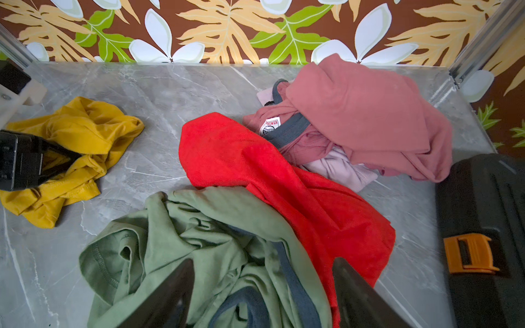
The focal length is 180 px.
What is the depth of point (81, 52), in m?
0.545
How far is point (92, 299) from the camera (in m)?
0.243
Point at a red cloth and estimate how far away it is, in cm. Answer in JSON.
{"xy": [225, 155], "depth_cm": 24.5}
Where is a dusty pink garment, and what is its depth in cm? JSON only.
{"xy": [365, 106], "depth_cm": 27.3}
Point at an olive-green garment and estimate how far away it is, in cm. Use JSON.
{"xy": [181, 229], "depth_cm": 22.1}
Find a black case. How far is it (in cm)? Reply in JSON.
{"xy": [480, 196], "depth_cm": 20.9}
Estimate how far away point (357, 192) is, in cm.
26.9
